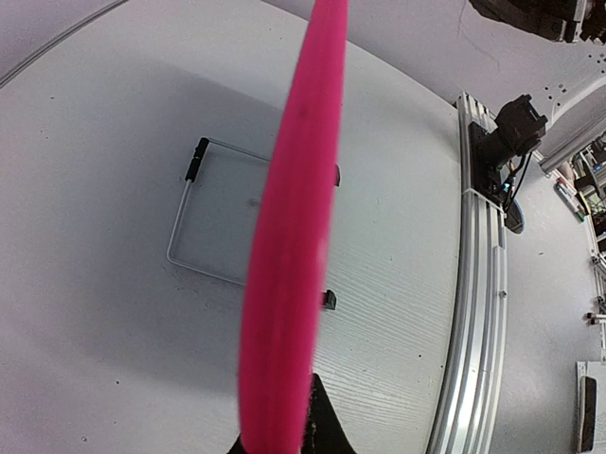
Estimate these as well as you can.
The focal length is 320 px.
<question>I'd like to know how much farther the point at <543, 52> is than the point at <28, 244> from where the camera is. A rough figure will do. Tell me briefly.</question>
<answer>Approximately 24 cm.</answer>
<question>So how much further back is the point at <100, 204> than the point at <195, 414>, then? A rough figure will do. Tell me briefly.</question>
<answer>About 5 cm further away.</answer>
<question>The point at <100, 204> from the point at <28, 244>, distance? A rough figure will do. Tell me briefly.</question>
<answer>They're about 9 cm apart.</answer>
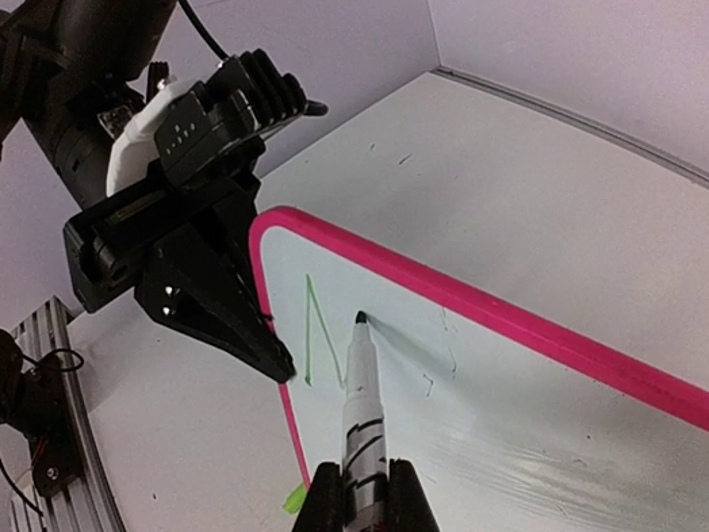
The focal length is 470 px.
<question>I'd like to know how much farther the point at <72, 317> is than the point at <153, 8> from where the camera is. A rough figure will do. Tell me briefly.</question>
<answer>Approximately 43 cm.</answer>
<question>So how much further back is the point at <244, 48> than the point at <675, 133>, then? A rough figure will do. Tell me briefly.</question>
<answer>About 10 cm further away.</answer>
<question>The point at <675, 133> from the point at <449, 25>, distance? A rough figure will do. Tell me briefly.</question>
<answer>They're about 41 cm apart.</answer>
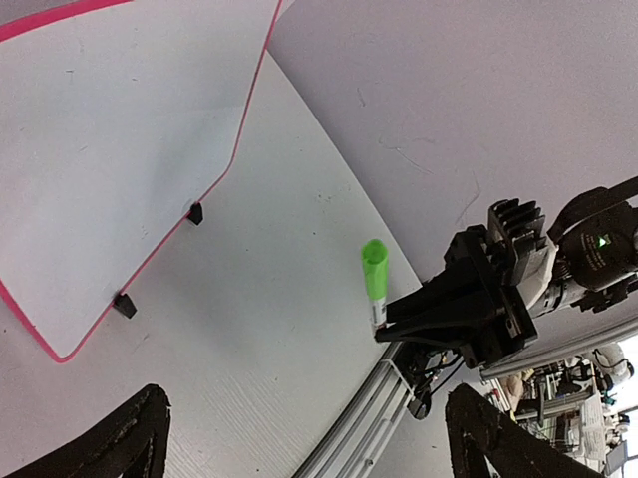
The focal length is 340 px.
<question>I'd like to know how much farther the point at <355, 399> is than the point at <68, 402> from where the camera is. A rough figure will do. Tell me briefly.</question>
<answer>Approximately 24 cm.</answer>
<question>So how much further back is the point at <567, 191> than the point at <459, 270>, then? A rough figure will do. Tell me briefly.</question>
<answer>About 31 cm further away.</answer>
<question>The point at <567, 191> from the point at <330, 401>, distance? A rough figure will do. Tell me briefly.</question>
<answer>They're about 59 cm apart.</answer>
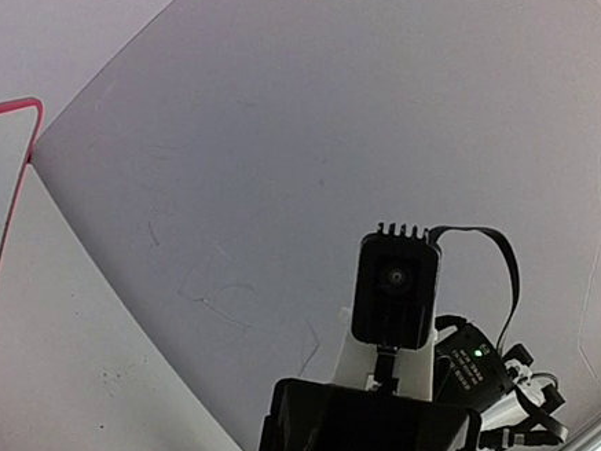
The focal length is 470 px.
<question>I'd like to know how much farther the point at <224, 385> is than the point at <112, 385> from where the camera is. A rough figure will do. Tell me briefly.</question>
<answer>Approximately 18 cm.</answer>
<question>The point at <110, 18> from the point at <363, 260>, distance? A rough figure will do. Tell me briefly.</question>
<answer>They're about 69 cm apart.</answer>
